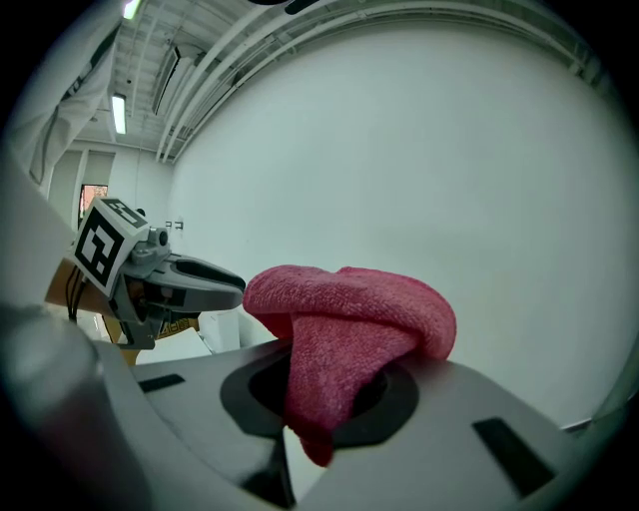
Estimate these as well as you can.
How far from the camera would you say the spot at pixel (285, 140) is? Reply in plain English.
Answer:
The spot at pixel (285, 140) has a depth from the camera of 66.0 cm.
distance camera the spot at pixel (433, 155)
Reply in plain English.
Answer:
Seen from the camera, the spot at pixel (433, 155) lies at a depth of 36.2 cm.
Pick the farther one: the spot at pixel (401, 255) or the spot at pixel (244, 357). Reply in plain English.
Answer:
Of the spot at pixel (401, 255) and the spot at pixel (244, 357), the one sitting further away is the spot at pixel (401, 255).
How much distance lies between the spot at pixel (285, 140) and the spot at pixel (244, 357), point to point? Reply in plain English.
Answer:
The straight-line distance between the spot at pixel (285, 140) and the spot at pixel (244, 357) is 90.7 cm.
